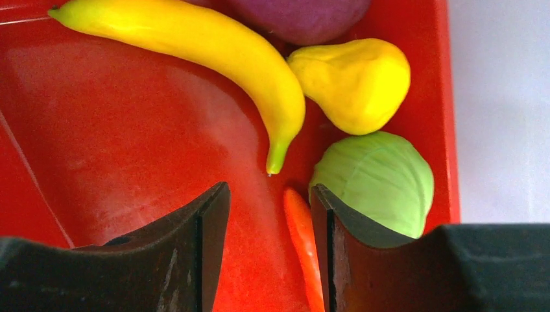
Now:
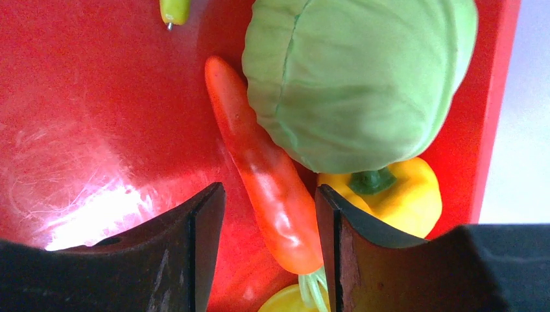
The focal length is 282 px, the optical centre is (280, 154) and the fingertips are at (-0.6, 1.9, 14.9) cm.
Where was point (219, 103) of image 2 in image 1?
[292, 216]
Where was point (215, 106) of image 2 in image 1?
[288, 217]
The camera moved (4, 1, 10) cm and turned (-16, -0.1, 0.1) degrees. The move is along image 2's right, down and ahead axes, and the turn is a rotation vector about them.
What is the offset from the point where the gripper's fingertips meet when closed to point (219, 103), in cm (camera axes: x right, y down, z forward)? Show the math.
In image 1: (292, 216)
Lens distortion: small
Without the rotation = (292, 216) rotated by (16, 0.1, -0.1) degrees = (292, 136)
Parallax in x = 292 - 219 = 73 px
Pixels from centre = 292 - 280 = 12 px
Depth = (focal length · move right - pixels from centre · move ahead) / parallax = (282 · 4 - 12 · 10) / 73 = (1128 - 120) / 73 = 1008 / 73 = 13.8 cm
Right of the camera = (x - centre x) · depth / focal length = (219 - 280) · 13.8 / 282 = -3.0 cm
Down from the camera = (y - centre y) · depth / focal length = (103 - 154) · 13.8 / 282 = -2.5 cm
From the fingertips = (right, down, depth) - fingertips = (-3.0, -2.5, 13.8) - (-0.6, 1.9, 14.9) = (-2.4, -4.4, -1.1) cm
Would the fingertips close on that exact spot? no
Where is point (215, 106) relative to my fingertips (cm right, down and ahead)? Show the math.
In image 1: (288, 217)
Lens distortion: small
Without the rotation = (288, 217) rotated by (16, 0.1, -0.1) degrees = (288, 137)
Parallax in x = 288 - 215 = 73 px
Pixels from centre = 288 - 280 = 8 px
Depth = (focal length · move right - pixels from centre · move ahead) / parallax = (282 · 4 - 8 · 10) / 73 = (1128 - 80) / 73 = 1048 / 73 = 14.4 cm
Right of the camera = (x - centre x) · depth / focal length = (215 - 280) · 14.4 / 282 = -3.3 cm
Down from the camera = (y - centre y) · depth / focal length = (106 - 154) · 14.4 / 282 = -2.5 cm
From the fingertips = (right, down, depth) - fingertips = (-3.3, -2.5, 14.4) - (-0.6, 1.9, 14.9) = (-2.7, -4.4, -0.5) cm
Would the fingertips close on that exact spot? no
